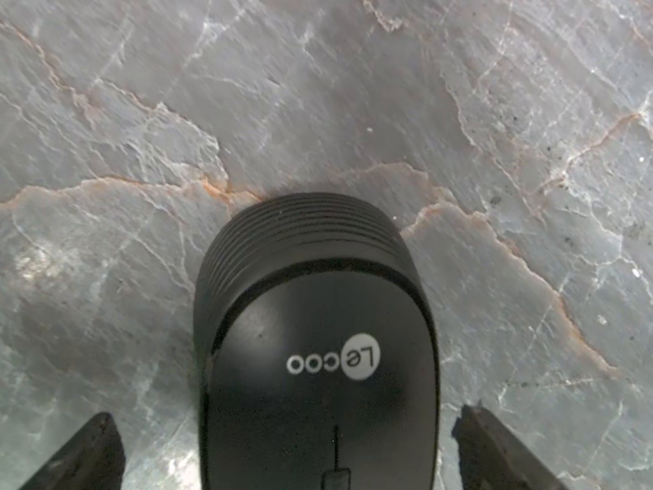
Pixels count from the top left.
I'm wondering how far the point at column 396, row 449 is from the point at column 216, row 149. Measure in cm. -> Around 8.4 cm.
How far is the black mouse near column 321, row 414 from where the picture was taken, in cm? -> Around 10.1 cm.
So how far away from us is the point at column 234, row 128 in this picture, in cm? -> Around 11.7 cm.
I'd like the distance from the camera to the point at column 82, row 437. Measure in cm. -> Around 8.9 cm.
Estimate how far from the lens the point at column 177, row 268 is. Measure in cm. -> Around 11.7 cm.
what depth is the point at column 216, row 149 at
Measure in cm. -> Around 11.6 cm.
